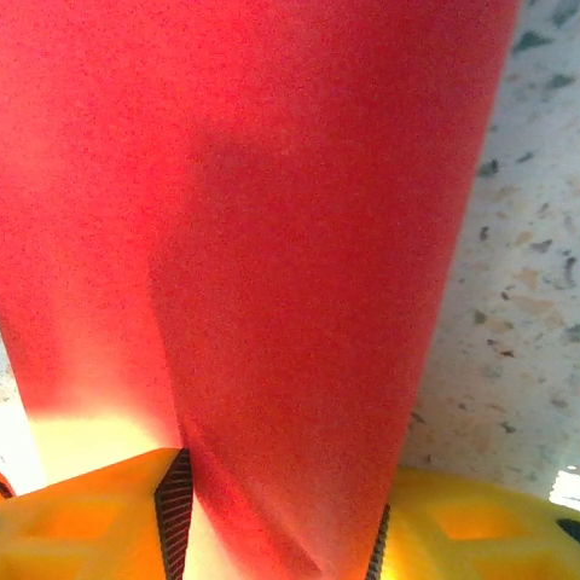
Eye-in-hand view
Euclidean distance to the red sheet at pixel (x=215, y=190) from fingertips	2.2 in
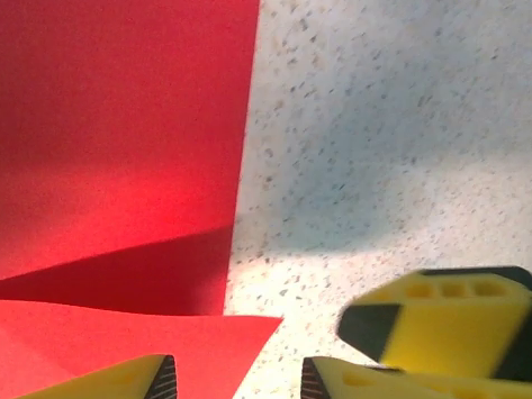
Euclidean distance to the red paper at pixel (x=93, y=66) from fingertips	3.6 in
